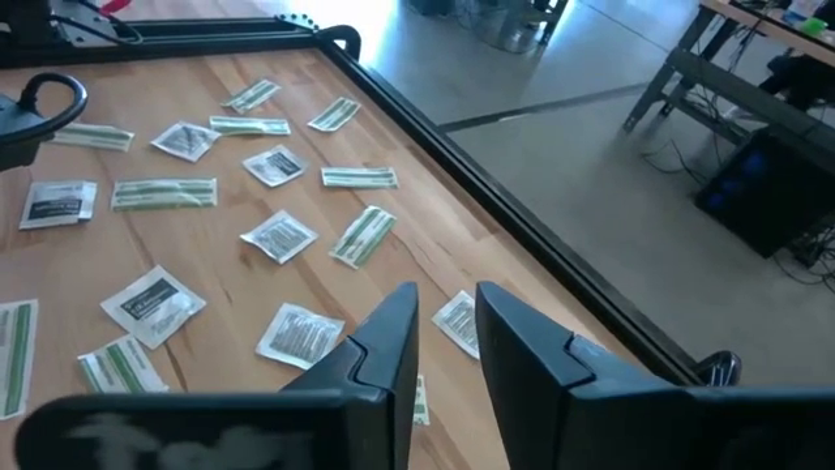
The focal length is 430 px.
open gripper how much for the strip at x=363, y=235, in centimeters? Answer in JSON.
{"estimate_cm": 3.5}
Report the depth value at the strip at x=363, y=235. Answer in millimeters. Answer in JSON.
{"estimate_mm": 442}
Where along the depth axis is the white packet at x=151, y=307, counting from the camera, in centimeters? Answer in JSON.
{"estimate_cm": 33.2}
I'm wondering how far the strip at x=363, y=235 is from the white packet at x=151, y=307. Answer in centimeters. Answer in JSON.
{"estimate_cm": 19.6}
